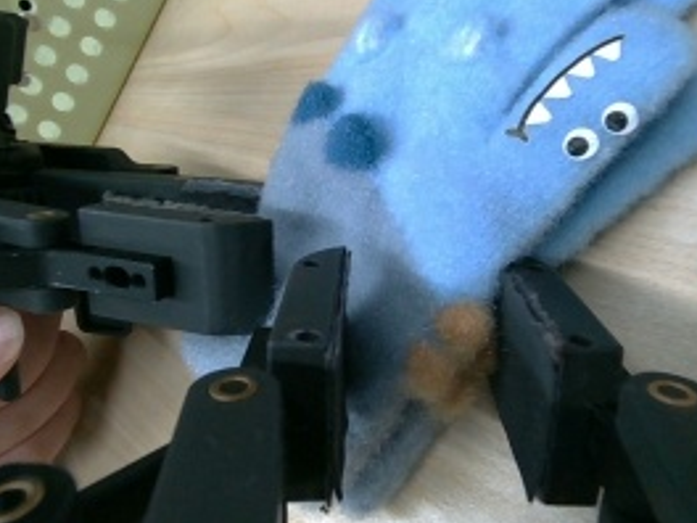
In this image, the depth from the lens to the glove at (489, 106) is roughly 4 inches.
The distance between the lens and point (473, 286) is 4 inches.
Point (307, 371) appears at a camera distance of 3 inches.
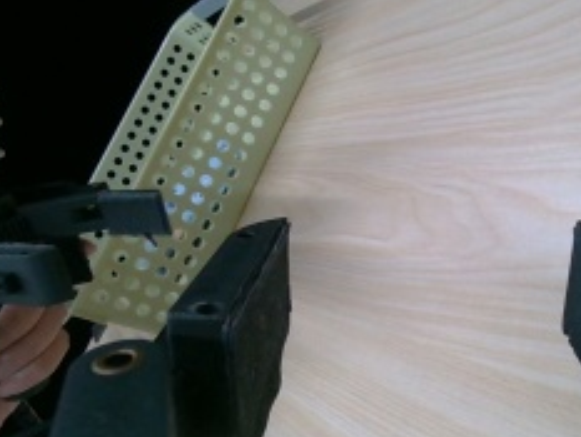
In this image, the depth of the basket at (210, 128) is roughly 17 inches.
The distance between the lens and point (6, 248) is 9 inches.
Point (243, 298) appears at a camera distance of 3 inches.
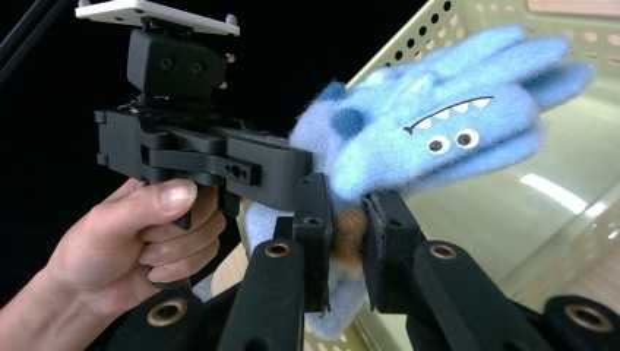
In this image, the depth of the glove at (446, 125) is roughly 4 inches.
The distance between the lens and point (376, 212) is 3 inches.
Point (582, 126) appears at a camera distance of 9 inches.
